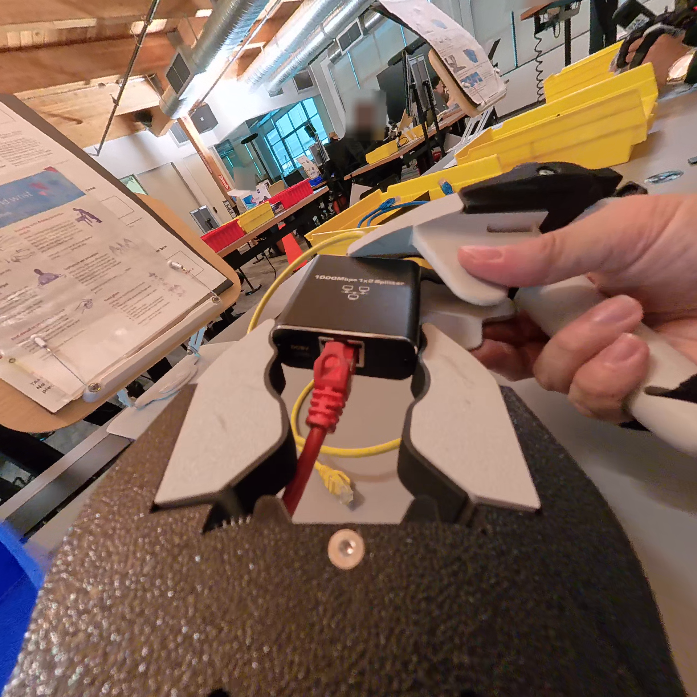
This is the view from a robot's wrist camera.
Prompt: Measure the surface at (x=622, y=212) to the small black metal switch box located at (x=358, y=301), straight line.
Response: about 101 mm

Prompt: Distance of the small black metal switch box located at (x=358, y=301) from the lens?
Response: about 115 mm

Prompt: Out of the surface at (x=34, y=143) and the surface at (x=262, y=696), which one is the farther away?
Response: the surface at (x=34, y=143)

Prompt: From where this photo was taken, how far away is the surface at (x=552, y=297)?
Response: about 136 mm

